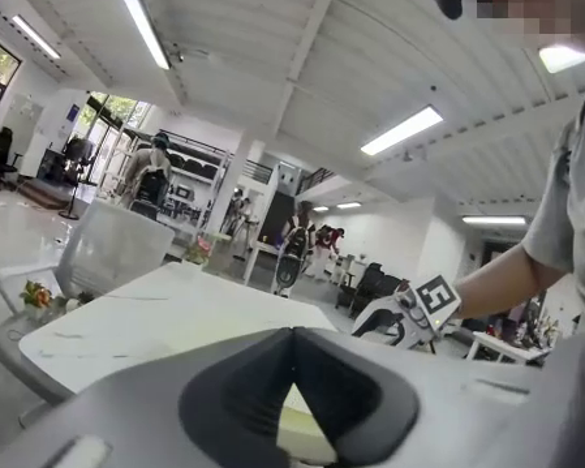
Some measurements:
- How much farther into the scene does the spot at (385,275) lie than the spot at (274,305)? In feet, please. Answer in JSON.
- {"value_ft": 8.9}
- How far apart are the spot at (416,241) and the spot at (385,275) in real space, point to point? In feet, please. Answer in JSON.
- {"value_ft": 3.1}
- Is the gap between the camera and the spot at (413,149) smaller than 17 feet? Answer in JSON.
- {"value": true}
- The spot at (416,241) is how far from the camera? In feet, please. Answer in JSON.
- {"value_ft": 11.6}
